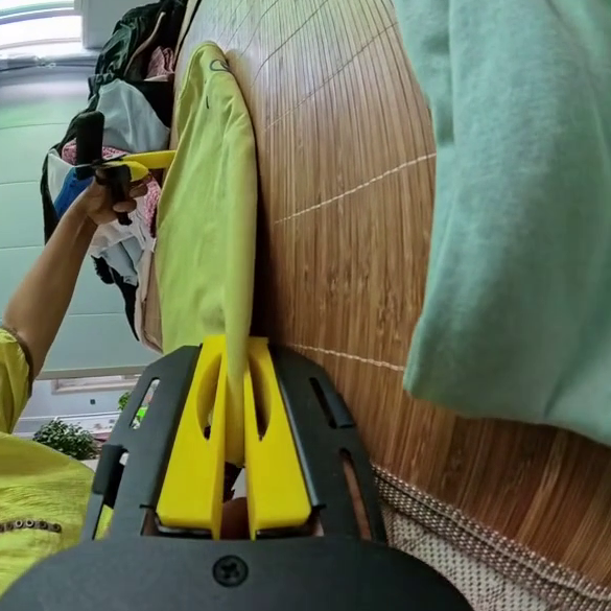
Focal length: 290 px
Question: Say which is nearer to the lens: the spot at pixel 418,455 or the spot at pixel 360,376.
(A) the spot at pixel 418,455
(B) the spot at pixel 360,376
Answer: (A) the spot at pixel 418,455

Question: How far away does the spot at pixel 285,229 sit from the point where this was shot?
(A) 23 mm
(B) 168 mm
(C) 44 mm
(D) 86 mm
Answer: (B) 168 mm

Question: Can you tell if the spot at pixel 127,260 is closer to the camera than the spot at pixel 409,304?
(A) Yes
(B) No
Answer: (B) No

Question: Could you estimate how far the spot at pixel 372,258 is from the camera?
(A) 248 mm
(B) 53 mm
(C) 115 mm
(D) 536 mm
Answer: (C) 115 mm

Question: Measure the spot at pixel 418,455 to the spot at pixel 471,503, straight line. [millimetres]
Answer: 24 mm

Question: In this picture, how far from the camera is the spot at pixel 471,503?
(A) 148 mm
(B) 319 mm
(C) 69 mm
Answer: (C) 69 mm

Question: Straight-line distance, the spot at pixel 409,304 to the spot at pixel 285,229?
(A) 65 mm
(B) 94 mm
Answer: (B) 94 mm

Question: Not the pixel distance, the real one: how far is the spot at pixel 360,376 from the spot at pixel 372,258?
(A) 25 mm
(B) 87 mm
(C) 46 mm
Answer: (C) 46 mm

